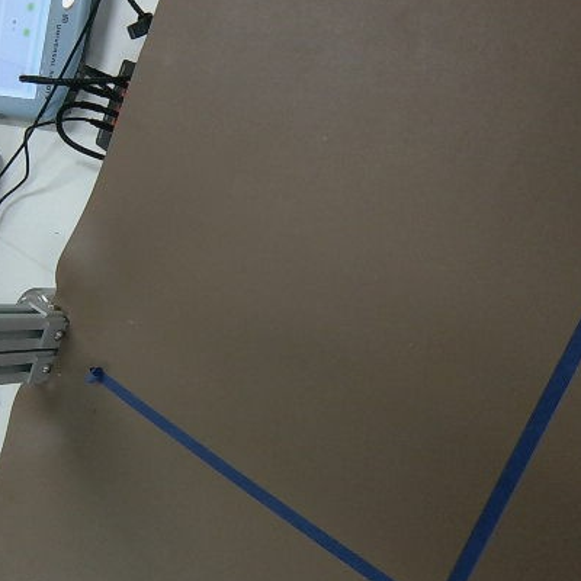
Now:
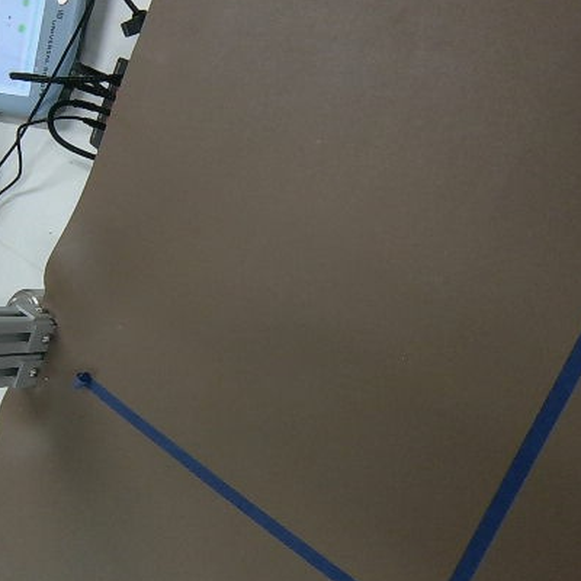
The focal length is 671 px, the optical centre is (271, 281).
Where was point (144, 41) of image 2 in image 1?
[151, 43]
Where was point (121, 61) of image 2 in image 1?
[126, 63]
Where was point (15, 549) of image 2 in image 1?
[30, 543]
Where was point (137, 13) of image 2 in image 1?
[142, 16]
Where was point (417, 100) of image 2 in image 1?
[420, 96]
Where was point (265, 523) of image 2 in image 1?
[277, 509]
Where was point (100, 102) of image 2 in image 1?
[106, 103]
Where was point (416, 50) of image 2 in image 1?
[417, 47]
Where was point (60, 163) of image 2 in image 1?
[67, 164]
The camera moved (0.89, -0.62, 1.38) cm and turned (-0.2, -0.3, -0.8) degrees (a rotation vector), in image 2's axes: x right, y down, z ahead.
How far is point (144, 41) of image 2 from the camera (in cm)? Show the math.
Same point in image 1: (151, 43)
Lens distortion: small
Corrected for the turn = (151, 43) rotated by (0.2, 0.3, 0.8) degrees = (158, 39)
Shift in x = 158 − 144 = 14 px
Pixels from centre = 158 − 271 = -113 px
Depth = (focal length × move right − pixels from centre × move ahead) / shift = (671 × 0.89 − (-113) × 1.38) / 14 = (597.19 − (-155.94)) / 14 = 753.13 / 14 = 53.8 cm
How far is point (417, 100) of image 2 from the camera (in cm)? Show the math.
Same point in image 1: (420, 96)
Lens distortion: small
Corrected for the turn = (420, 96) rotated by (0.2, 0.3, 0.8) degrees = (426, 95)
Shift in x = 426 − 417 = 9 px, too small to triangulate
Depth ≈ 42.3 cm
